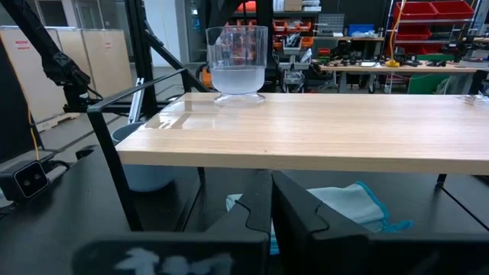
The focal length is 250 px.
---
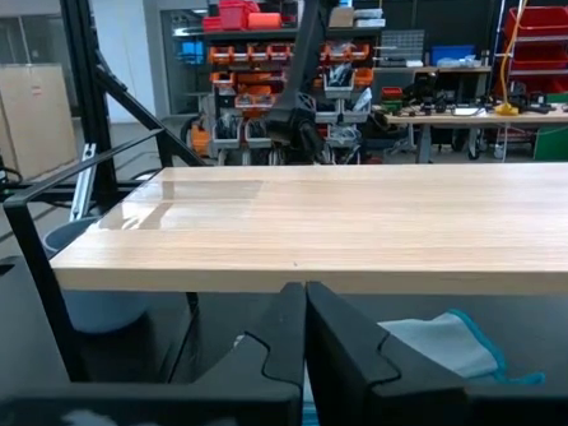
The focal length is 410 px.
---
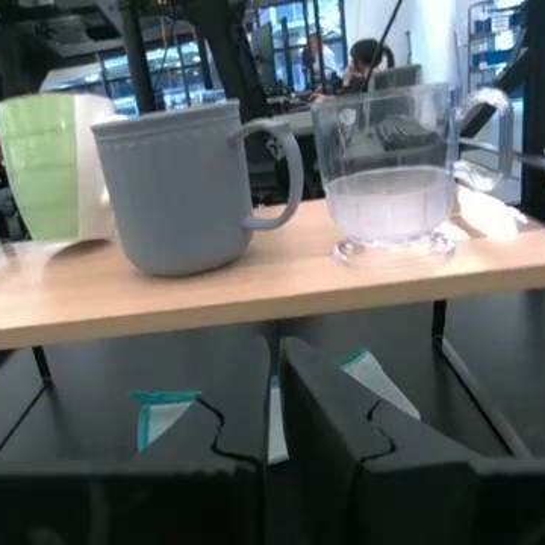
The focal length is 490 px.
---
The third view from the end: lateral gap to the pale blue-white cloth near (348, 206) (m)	0.13 right
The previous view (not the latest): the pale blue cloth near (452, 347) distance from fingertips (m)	0.28
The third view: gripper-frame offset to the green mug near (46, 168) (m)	0.13 left, 0.01 up and 0.24 forward
